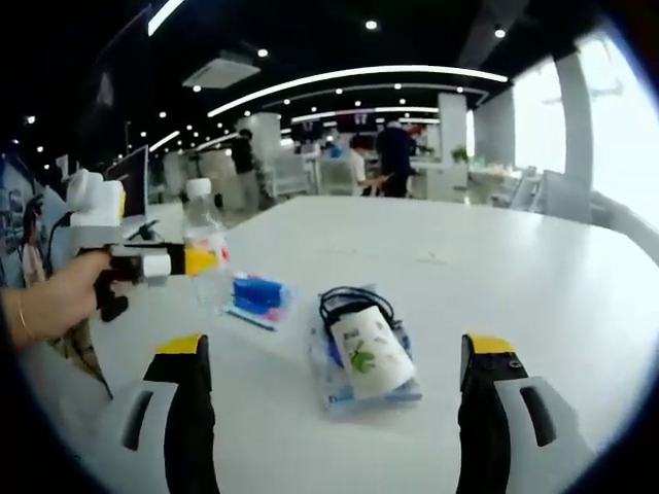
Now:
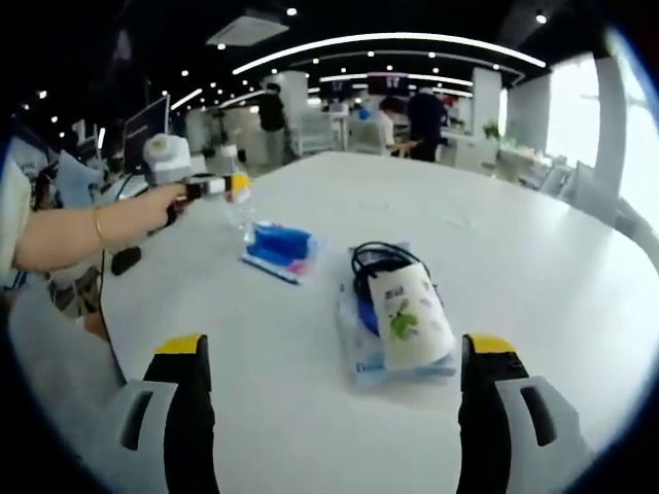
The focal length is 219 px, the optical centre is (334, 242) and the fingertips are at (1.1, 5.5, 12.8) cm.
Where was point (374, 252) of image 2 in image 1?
[341, 296]
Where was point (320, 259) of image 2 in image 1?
[293, 306]
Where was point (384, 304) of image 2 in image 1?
[344, 344]
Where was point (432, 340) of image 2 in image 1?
[389, 371]
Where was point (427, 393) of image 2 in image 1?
[397, 417]
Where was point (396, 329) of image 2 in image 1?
[356, 365]
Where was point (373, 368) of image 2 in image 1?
[343, 399]
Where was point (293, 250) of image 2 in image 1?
[268, 300]
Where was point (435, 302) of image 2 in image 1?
[389, 338]
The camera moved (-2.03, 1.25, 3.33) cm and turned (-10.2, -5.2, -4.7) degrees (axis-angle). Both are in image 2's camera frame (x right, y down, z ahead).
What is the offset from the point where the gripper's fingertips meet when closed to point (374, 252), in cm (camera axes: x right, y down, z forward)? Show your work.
Match in image 1: (341, 296)
Lens distortion: small
With the camera's turn undone = (341, 296) rotated by (10.2, 5.2, 4.7) degrees = (358, 257)
Disparity in x = 358 - 374 = -16 px
Pixels from centre = 358 - 334 = 24 px
Depth = (focal length * move right - pixels from centre * move ahead) / disparity = (219 * (-2.03) - 24 * 3.33) / (-16) = (-444.57 - 79.92) / (-16) = -524.49 / (-16) = 32.8 cm
Right of the camera = (x - centre x) * depth / focal length = (374 - 334) * 32.8 / 219 = 6.0 cm
Down from the camera = (y - centre y) * depth / focal length = (252 - 242) * 32.8 / 219 = 1.5 cm
From the fingertips = (right, down, depth) - fingertips = (6.0, 1.5, 32.8) - (1.1, 5.5, 12.8) = (4.9, -4.0, 20.0) cm
Between the fingers? no
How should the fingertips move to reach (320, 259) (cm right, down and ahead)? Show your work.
Match in image 1: (293, 306)
Lens distortion: small
With the camera's turn undone = (293, 306) rotated by (10.2, 5.2, 4.7) degrees = (311, 262)
Disparity in x = 311 - 320 = -9 px, too small to triangulate
Depth ≈ 34.5 cm
Right of the camera = (x - centre x) * depth / focal length = (320 - 334) * 34.5 / 219 = -2.2 cm
Down from the camera = (y - centre y) * depth / focal length = (259 - 242) * 34.5 / 219 = 2.7 cm
From the fingertips = (right, down, depth) - fingertips = (-2.2, 2.7, 34.5) - (1.1, 5.5, 12.8) = (-3.3, -2.8, 21.7) cm
Between the fingers? no
